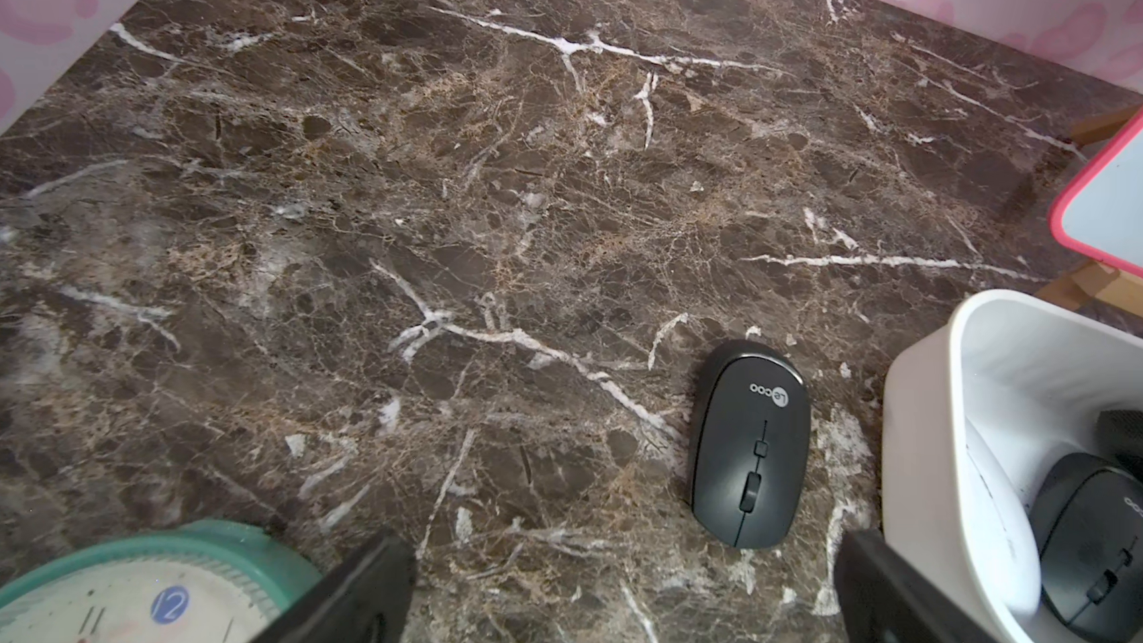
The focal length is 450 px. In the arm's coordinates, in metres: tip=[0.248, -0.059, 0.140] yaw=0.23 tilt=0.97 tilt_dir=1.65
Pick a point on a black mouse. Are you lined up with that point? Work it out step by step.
Black mouse: pixel (748, 448)
Spot straight below the gripper: (565, 551)
Gap right in the picture ≈ 0.083 m
Gap up in the picture ≈ 0.041 m
Picture right, in the arm's axes = (cos(yaw), sin(yaw)) = (cos(0.23), sin(0.23)) = (0.974, 0.228)
Picture up, in the arm's axes = (-sin(yaw), cos(yaw)) = (-0.228, 0.974)
Move = gap right * picture right + gap up * picture up = 0.083 * (0.974, 0.228) + 0.041 * (-0.228, 0.974) = (0.071, 0.059) m
Target = tip + move = (0.248, -0.059) + (0.071, 0.059) = (0.319, 0.000) m
Length of the move = sqrt(0.071^2 + 0.059^2) = 0.092 m
Lined up (within 0.02 m)? 0.092 >= 0.02, so no
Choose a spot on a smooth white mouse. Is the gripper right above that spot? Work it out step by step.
Smooth white mouse: pixel (999, 531)
Spot straight below the gripper: (565, 551)
Gap right in the picture ≈ 0.204 m
Gap up in the picture ≈ 0.008 m
Picture right, in the arm's axes = (cos(yaw), sin(yaw)) = (cos(0.23), sin(0.23)) = (0.974, 0.228)
Picture up, in the arm's axes = (-sin(yaw), cos(yaw)) = (-0.228, 0.974)
Move = gap right * picture right + gap up * picture up = 0.204 * (0.974, 0.228) + 0.008 * (-0.228, 0.974) = (0.197, 0.054) m
Target = tip + move = (0.248, -0.059) + (0.197, 0.054) = (0.445, -0.005) m
Length of the move = sqrt(0.197^2 + 0.054^2) = 0.204 m
Lined up (within 0.02 m)? 0.204 >= 0.02, so no
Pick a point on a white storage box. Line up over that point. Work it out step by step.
White storage box: pixel (1021, 367)
Spot straight below the gripper: (565, 551)
Gap right in the picture ≈ 0.270 m
Gap up in the picture ≈ 0.093 m
Picture right, in the arm's axes = (cos(yaw), sin(yaw)) = (cos(0.23), sin(0.23)) = (0.974, 0.228)
Picture up, in the arm's axes = (-sin(yaw), cos(yaw)) = (-0.228, 0.974)
Move = gap right * picture right + gap up * picture up = 0.270 * (0.974, 0.228) + 0.093 * (-0.228, 0.974) = (0.242, 0.152) m
Target = tip + move = (0.248, -0.059) + (0.242, 0.152) = (0.490, 0.093) m
Length of the move = sqrt(0.242^2 + 0.152^2) = 0.286 m
Lined up to begin with (within 0.02 m)? 0.286 >= 0.02, so no
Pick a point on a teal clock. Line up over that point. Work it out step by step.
Teal clock: pixel (117, 624)
Spot straight below the gripper: (565, 551)
Gap right in the picture ≈ -0.146 m
Gap up in the picture ≈ -0.019 m
Picture right, in the arm's axes = (cos(yaw), sin(yaw)) = (cos(0.23), sin(0.23)) = (0.974, 0.228)
Picture up, in the arm's axes = (-sin(yaw), cos(yaw)) = (-0.228, 0.974)
Move = gap right * picture right + gap up * picture up = -0.146 * (0.974, 0.228) + (-0.019) * (-0.228, 0.974) = (-0.138, -0.052) m
Target = tip + move = (0.248, -0.059) + (-0.138, -0.052) = (0.110, -0.111) m
Length of the move = sqrt((-0.138)^2 + (-0.052)^2) = 0.147 m
Lined up to begin with (within 0.02 m)? 0.147 >= 0.02, so no
